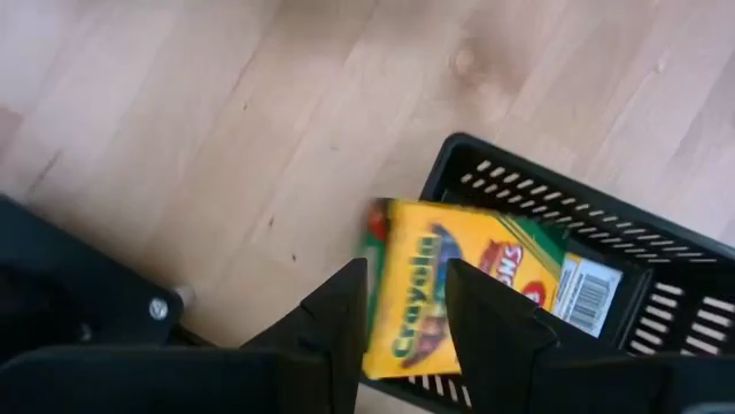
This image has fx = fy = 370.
[request] the depth at the point at <285, 106>?
[reply] Estimated at 0.20 meters.
[request] Need to know how much deeper the point at <82, 197> is than the point at <25, 372>.
[reply] It's 0.17 meters farther away.
[request] Estimate how far from the lens the point at <33, 193> is.
[reply] Somewhere near 0.20 meters.
[request] How far do you reckon the point at <25, 372> is from the yellow crayon box located at <410, 270>?
[reply] Straight line: 0.14 meters.
[request] Camera-wise, the yellow crayon box located at <410, 270> or the point at <332, 171>, which is closer?
[reply] The yellow crayon box located at <410, 270> is nearer.
[request] Measure how far the point at <285, 106> and the point at <332, 171> are from each other.
[reply] Straight line: 0.04 meters.
